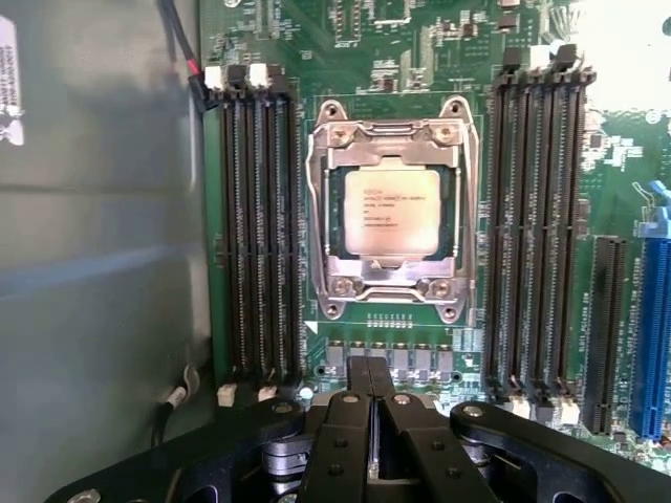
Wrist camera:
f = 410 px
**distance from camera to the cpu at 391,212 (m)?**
Estimated at 0.186 meters.

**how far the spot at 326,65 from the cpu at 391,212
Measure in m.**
About 0.074 meters.

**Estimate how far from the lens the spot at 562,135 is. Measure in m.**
About 0.177 meters from the camera.

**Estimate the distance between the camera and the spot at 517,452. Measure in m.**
0.090 meters.

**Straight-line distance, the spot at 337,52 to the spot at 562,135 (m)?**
The distance is about 0.107 meters.

